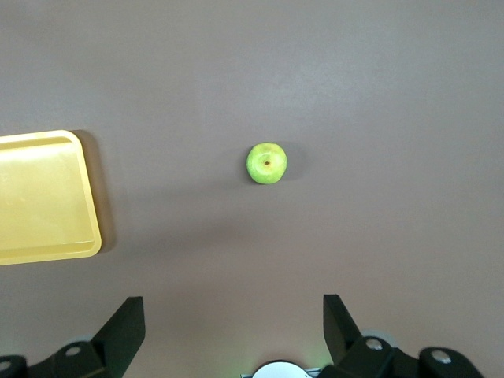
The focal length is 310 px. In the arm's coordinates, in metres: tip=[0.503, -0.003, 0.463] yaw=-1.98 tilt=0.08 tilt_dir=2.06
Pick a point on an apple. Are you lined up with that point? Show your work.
Apple: at (267, 163)
Going straight down, the gripper lands at: (257, 182)
Error right in the image ≈ 0.019 m
Error up in the image ≈ 0.037 m
Image right, in the arm's axes = (cos(yaw), sin(yaw)) = (cos(-1.98), sin(-1.98)) = (-0.398, -0.917)
Image up, in the arm's axes = (-sin(yaw), cos(yaw)) = (0.917, -0.398)
Move = error right · image right + error up · image up = 0.019 · (-0.398, -0.917) + 0.037 · (0.917, -0.398) = (0.026, -0.032) m
Goal = tip + move = (0.503, -0.003) + (0.026, -0.032) = (0.529, -0.035) m
Distance to move = √(0.026² + (-0.032)²) = 0.041 m
Lined up (within 0.02 m)? 0.041 ≥ 0.02, so no
